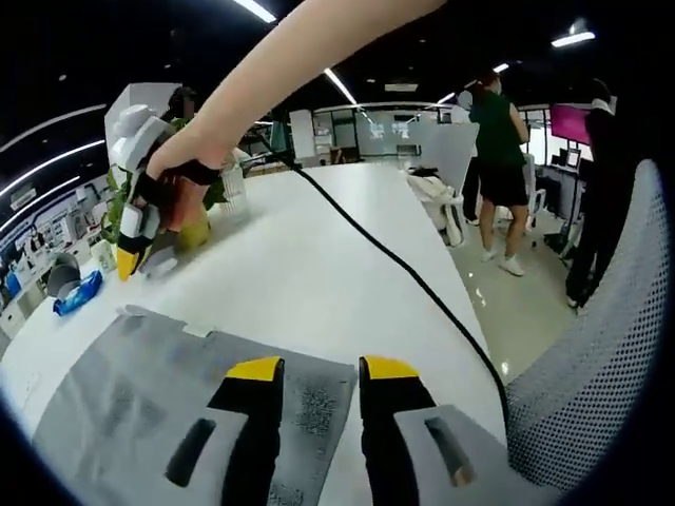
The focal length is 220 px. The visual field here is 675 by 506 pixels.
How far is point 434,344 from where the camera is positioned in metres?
0.15

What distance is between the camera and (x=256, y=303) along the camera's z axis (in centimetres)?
22.6

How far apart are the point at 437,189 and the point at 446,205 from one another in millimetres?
101

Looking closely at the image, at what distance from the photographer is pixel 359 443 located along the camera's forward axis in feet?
0.31

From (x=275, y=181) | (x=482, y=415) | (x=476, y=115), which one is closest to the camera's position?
(x=482, y=415)

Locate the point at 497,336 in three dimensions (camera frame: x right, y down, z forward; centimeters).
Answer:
(92.8, 44.8, 91.1)

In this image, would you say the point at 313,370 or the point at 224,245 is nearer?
the point at 313,370

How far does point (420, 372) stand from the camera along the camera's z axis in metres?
0.13

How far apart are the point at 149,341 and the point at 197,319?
0.229ft

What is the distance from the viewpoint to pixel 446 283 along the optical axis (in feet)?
0.70

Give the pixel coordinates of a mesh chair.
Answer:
[591,369]

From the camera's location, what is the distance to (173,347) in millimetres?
169

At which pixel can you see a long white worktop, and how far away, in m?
(348,265), 0.273 m

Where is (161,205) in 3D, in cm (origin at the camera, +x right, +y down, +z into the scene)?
(-17.7, -5.4, 18.3)

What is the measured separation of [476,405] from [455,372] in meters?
0.03

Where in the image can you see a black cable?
(401,265)

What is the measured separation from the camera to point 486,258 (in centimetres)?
149.6

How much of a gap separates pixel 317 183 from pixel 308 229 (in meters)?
0.45

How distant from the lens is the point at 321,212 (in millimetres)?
470

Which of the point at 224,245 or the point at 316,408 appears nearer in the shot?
the point at 316,408
